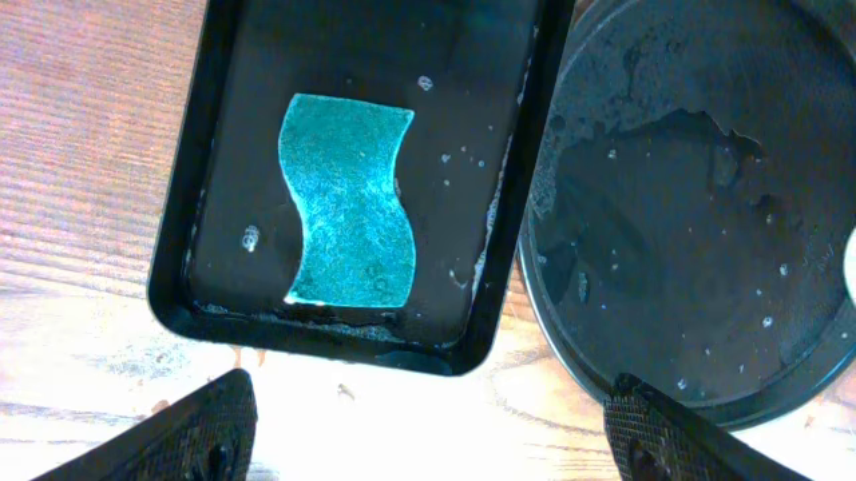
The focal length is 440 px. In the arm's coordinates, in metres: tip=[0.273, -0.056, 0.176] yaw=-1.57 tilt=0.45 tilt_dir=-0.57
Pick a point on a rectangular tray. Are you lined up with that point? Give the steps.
Rectangular tray: at (349, 48)
Spot straight below the gripper: (352, 271)
Error right in the image ≈ -0.002 m
Error up in the image ≈ 0.135 m
Image right, in the arm's axes = (cos(yaw), sin(yaw)) = (cos(-1.57), sin(-1.57)) = (0.001, -1.000)
Image up, in the arm's axes = (-sin(yaw), cos(yaw)) = (1.000, 0.001)
Move = error right × image right + error up × image up = -0.002 × (0.001, -1.000) + 0.135 × (1.000, 0.001) = (0.135, 0.002) m
Goal = tip + move = (0.273, -0.056) + (0.135, 0.002) = (0.408, -0.054) m
Length of the move = √(0.135² + 0.002²) = 0.135 m
Lined up (within 0.02 m)? 0.135 ≥ 0.02, so no
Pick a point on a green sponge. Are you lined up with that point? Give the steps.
Green sponge: at (340, 134)
Spot straight below the gripper: (352, 271)
Error right in the image ≈ -0.008 m
Error up in the image ≈ 0.084 m
Image right, in the arm's axes = (cos(yaw), sin(yaw)) = (cos(-1.57), sin(-1.57)) = (0.001, -1.000)
Image up, in the arm's axes = (-sin(yaw), cos(yaw)) = (1.000, 0.001)
Move = error right × image right + error up × image up = -0.008 × (0.001, -1.000) + 0.084 × (1.000, 0.001) = (0.084, 0.008) m
Goal = tip + move = (0.273, -0.056) + (0.084, 0.008) = (0.357, -0.048) m
Length of the move = √(0.084² + 0.008²) = 0.084 m
Lined up (within 0.02 m)? 0.084 ≥ 0.02, so no
